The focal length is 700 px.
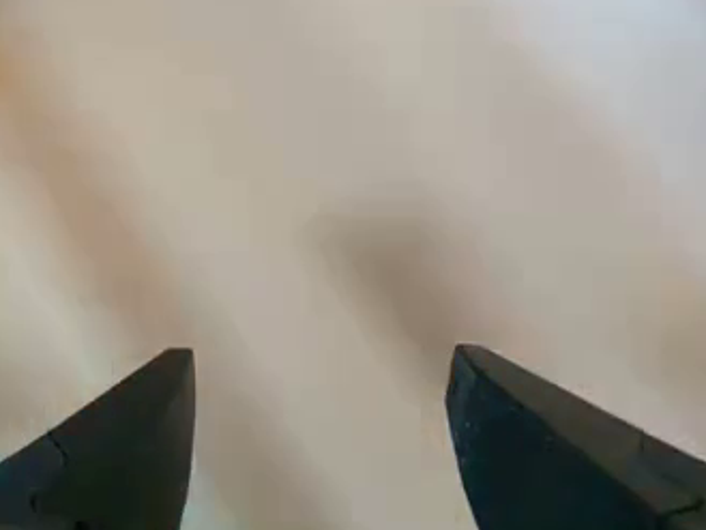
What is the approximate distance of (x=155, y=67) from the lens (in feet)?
0.770

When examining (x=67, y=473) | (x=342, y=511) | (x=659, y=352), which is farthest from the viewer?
(x=342, y=511)

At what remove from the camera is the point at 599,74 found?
21.0 centimetres

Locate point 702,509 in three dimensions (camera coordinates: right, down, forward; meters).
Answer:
(0.029, 0.021, 0.063)

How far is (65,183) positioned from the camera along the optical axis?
9.65 inches

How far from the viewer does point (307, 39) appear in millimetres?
224

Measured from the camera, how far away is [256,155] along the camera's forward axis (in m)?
0.231

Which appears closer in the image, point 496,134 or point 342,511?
point 496,134

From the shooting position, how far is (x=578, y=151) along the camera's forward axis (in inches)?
8.38

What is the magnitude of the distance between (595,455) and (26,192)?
234 millimetres

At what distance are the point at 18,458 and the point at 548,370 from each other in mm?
180

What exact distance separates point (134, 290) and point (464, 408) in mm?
174

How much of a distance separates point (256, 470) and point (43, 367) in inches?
3.61

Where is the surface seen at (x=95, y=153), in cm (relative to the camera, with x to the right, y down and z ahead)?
(-9.4, -4.1, 24.2)

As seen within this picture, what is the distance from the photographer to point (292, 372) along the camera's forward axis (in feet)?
0.773

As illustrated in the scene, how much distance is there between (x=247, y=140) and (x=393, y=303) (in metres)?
0.073

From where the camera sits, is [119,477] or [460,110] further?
[460,110]

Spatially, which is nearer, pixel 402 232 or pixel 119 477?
pixel 119 477

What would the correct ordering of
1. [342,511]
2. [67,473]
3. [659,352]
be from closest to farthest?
[67,473]
[659,352]
[342,511]

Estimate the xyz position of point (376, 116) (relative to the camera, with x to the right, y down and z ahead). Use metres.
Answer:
(0.007, -0.047, 0.223)

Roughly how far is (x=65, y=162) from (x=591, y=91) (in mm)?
177

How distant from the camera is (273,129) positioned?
0.229m

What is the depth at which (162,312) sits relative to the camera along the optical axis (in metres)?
0.243
